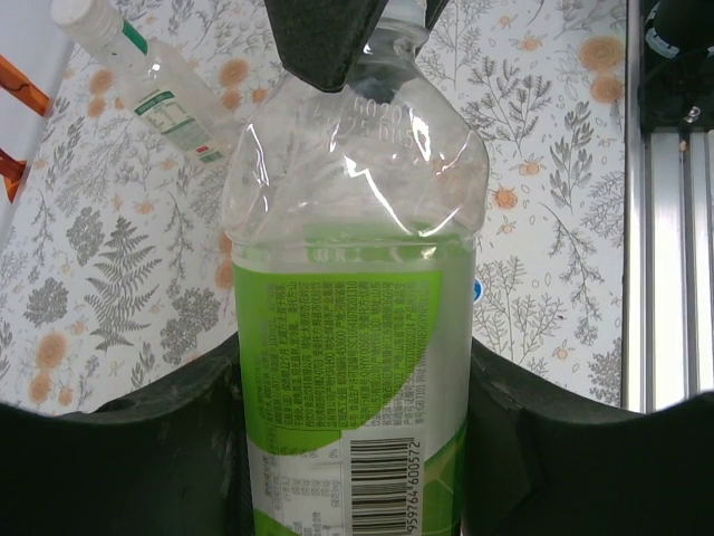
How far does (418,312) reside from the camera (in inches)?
3.18

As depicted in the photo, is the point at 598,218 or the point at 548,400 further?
the point at 598,218

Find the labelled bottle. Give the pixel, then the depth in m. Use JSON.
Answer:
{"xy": [355, 336], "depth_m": 0.081}

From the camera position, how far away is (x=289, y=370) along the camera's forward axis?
0.083m

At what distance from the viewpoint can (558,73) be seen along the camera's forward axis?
0.427 meters

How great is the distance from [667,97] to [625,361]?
234 millimetres

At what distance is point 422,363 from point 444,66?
1.483 ft

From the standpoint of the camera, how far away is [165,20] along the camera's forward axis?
0.590 meters

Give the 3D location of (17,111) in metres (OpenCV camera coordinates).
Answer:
(-0.465, -0.219, 0.600)

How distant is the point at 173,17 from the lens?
0.586 metres

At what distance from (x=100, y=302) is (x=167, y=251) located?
0.320 feet

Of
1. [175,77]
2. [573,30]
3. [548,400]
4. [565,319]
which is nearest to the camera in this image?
[548,400]

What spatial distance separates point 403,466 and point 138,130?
581mm

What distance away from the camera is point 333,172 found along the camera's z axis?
8.1cm

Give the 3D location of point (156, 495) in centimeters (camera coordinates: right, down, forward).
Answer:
(-2.9, 3.3, 6.4)

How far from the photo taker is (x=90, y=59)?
0.608 metres

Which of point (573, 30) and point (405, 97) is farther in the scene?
point (573, 30)

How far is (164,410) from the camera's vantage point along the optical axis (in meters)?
0.069
